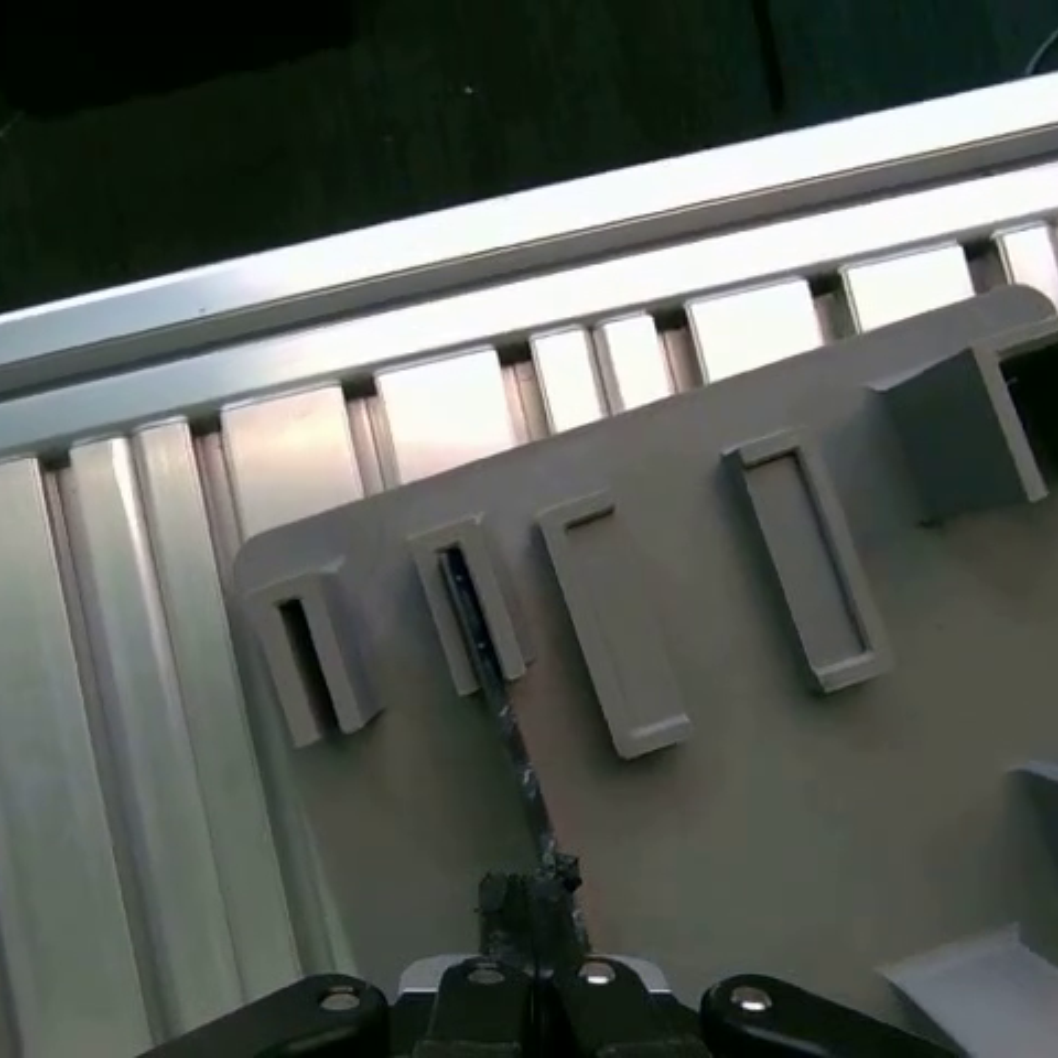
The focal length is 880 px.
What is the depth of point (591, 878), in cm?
20.2
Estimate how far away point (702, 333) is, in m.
0.21
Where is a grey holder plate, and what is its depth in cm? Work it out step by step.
Location: (810, 594)
Opposite edges: (700, 391), (700, 988)
Apparent size = 988 - 391 = 597 px
Actual size ~ 13.9 cm
Depth = focal length * actual size / apparent size = 880 * 13.9 / 597 = 20.5 cm
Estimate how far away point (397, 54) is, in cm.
109.8
